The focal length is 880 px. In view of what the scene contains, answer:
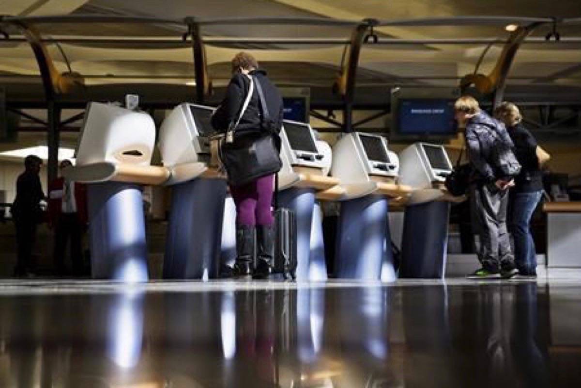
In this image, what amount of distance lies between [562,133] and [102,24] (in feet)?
26.9

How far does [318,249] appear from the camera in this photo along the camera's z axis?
8.36 m

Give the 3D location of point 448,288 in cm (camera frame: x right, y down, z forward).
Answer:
(102, 61, 566)

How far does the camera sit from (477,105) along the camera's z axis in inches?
288

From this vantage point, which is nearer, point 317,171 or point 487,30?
point 317,171

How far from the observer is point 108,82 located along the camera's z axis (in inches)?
548

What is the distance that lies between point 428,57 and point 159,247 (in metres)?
6.32

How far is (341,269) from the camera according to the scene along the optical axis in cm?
879

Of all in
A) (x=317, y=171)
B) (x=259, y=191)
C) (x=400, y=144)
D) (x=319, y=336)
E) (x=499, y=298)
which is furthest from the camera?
(x=400, y=144)

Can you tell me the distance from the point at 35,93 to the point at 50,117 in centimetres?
134

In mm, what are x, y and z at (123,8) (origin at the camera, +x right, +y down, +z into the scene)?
(-3058, -3376, 16031)

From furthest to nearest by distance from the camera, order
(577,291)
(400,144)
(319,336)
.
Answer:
(400,144) → (577,291) → (319,336)

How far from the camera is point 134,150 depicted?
659 cm

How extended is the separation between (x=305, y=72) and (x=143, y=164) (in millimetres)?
8240

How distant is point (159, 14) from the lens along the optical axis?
16.4 metres

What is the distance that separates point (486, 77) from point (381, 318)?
10747 millimetres

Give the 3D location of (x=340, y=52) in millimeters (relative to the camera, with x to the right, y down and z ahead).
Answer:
(765, -2154, 13383)

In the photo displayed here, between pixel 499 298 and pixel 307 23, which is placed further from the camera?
pixel 307 23

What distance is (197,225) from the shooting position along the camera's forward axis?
22.9ft

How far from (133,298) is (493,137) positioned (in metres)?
3.81

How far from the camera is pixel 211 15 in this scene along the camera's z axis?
16.9m

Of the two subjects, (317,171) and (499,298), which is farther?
(317,171)

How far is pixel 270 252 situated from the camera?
6207mm
